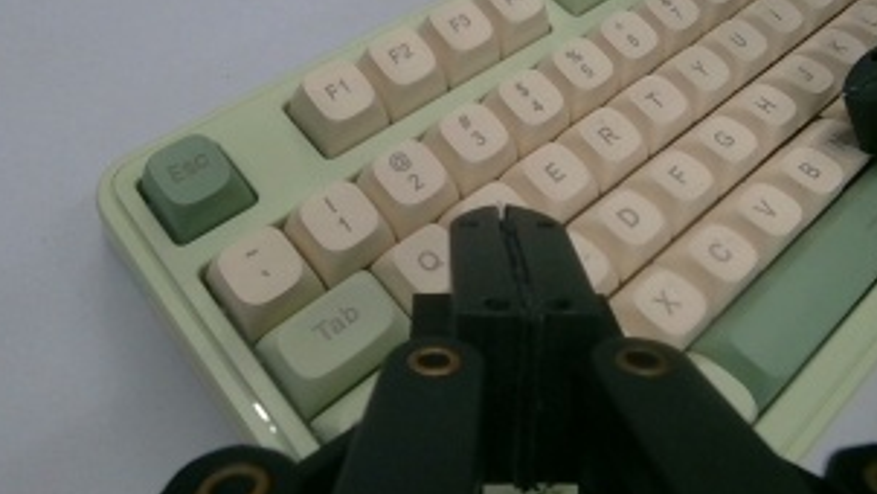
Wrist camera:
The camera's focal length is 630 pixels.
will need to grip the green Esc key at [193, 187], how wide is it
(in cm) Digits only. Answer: 1.8
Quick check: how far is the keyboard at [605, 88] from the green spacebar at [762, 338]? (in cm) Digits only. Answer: 7.1
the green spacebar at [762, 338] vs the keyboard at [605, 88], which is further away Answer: keyboard
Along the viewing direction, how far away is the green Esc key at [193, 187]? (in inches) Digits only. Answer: 5.1
